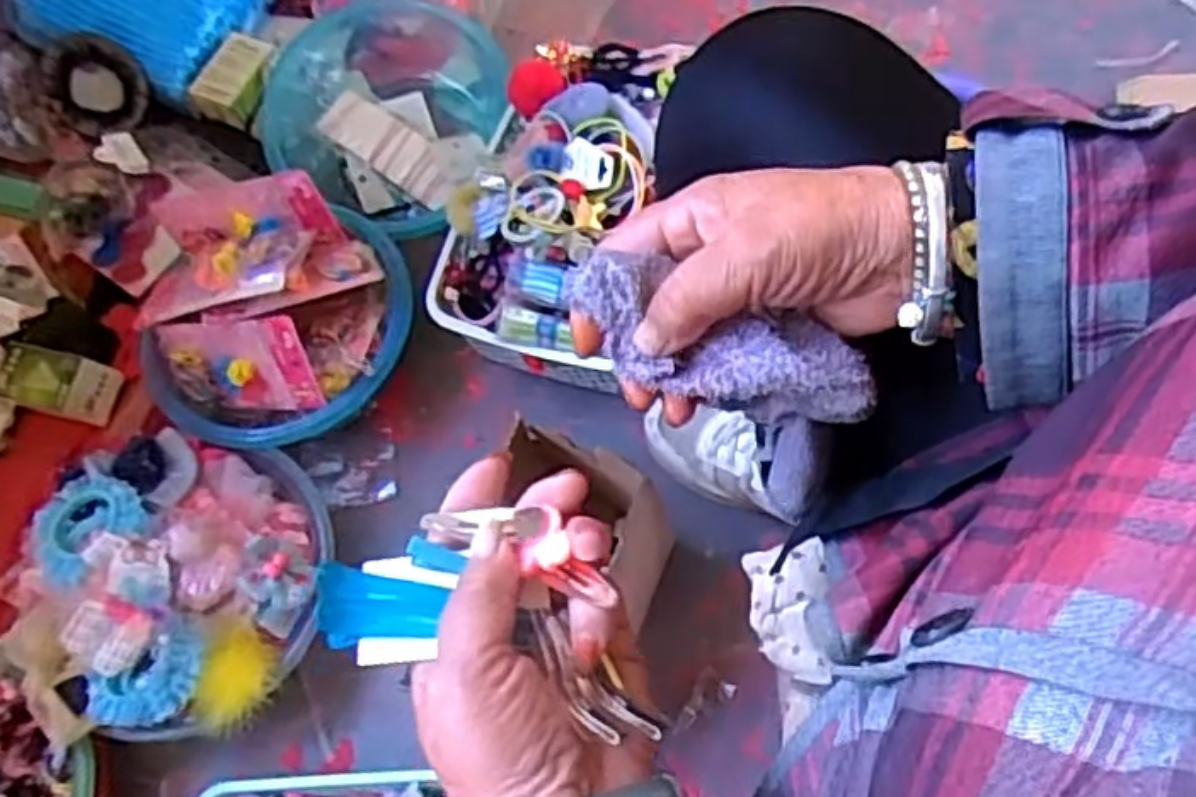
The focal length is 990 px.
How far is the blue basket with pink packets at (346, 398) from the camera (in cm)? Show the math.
Edges: (171, 423), (406, 260)
Real span ~ 23.8 cm
Apparent span = sqrt((406 - 171)**2 + (423 - 260)**2) = 286 px
Depth = focal length * real span / apparent span = 990 * 23.8 / 286 = 82.4 cm
